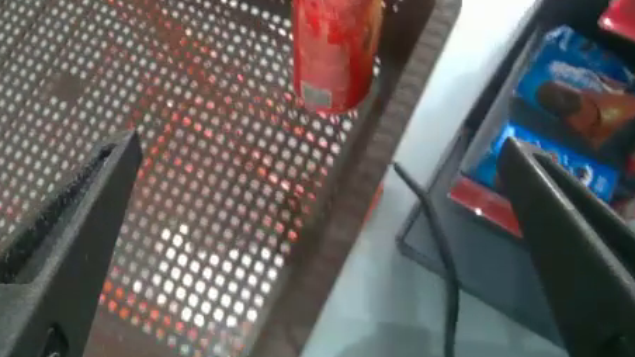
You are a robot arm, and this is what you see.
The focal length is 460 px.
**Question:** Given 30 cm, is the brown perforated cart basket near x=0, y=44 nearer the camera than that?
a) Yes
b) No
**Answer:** b)

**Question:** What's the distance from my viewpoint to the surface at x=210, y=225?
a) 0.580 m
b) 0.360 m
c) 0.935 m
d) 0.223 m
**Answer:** b)

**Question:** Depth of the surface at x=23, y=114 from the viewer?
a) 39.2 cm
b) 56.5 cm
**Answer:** a)

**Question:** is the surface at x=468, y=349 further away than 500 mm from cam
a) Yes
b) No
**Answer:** a)

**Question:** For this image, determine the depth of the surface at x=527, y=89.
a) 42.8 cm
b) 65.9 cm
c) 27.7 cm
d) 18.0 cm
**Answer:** b)

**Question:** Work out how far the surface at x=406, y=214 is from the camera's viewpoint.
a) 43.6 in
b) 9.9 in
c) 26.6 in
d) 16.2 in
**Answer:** a)

